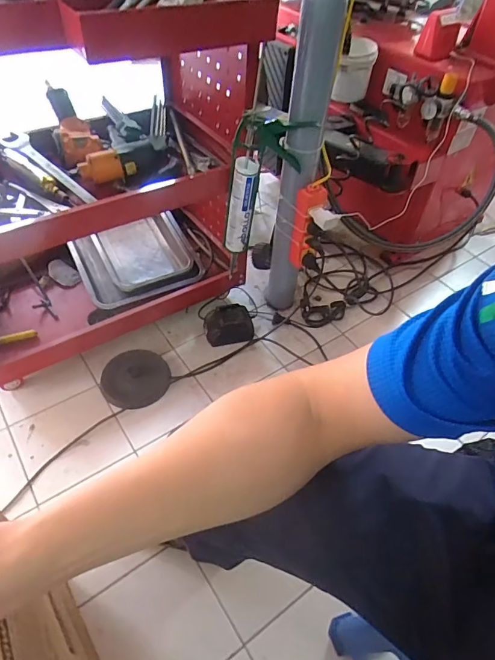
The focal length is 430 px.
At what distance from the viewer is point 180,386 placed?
98.0 cm

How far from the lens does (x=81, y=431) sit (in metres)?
0.901

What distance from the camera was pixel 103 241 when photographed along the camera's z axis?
1.097 meters

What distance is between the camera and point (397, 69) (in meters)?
0.994

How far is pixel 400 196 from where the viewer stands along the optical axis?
1.058 metres

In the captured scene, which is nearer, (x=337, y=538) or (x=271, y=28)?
(x=337, y=538)

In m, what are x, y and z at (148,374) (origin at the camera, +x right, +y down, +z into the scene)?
(-0.229, 0.102, 0.984)

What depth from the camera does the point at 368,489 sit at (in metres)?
0.378

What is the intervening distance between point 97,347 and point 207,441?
783 mm

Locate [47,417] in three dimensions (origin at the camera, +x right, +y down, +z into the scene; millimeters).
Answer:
(-429, 188, 911)

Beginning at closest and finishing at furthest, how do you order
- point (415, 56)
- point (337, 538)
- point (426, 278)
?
point (337, 538) → point (415, 56) → point (426, 278)

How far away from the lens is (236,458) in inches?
12.12

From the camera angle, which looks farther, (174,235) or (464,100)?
(174,235)

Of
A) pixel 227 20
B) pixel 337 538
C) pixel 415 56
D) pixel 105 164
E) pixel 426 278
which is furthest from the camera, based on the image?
pixel 426 278

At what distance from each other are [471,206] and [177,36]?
111.1 cm

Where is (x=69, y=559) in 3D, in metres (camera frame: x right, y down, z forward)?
(-0.104, 0.134, 0.250)

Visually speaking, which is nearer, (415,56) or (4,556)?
(4,556)

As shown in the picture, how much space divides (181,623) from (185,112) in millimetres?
1037

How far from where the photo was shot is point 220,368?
3.319 feet

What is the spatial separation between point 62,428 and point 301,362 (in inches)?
21.84

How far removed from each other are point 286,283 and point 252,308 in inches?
4.41

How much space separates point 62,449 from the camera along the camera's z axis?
87.6cm

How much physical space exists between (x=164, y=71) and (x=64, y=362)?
682mm
